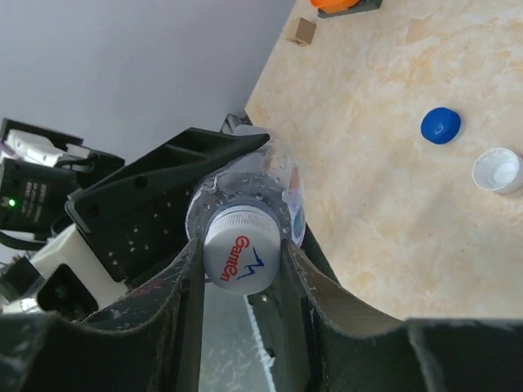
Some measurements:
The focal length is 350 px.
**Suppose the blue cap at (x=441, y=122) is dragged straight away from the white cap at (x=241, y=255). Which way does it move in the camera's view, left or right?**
right

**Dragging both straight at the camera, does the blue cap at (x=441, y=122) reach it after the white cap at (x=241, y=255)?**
yes

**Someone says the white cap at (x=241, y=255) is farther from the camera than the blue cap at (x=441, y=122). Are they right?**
no

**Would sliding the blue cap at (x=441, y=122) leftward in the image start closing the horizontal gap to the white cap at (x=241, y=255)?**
yes

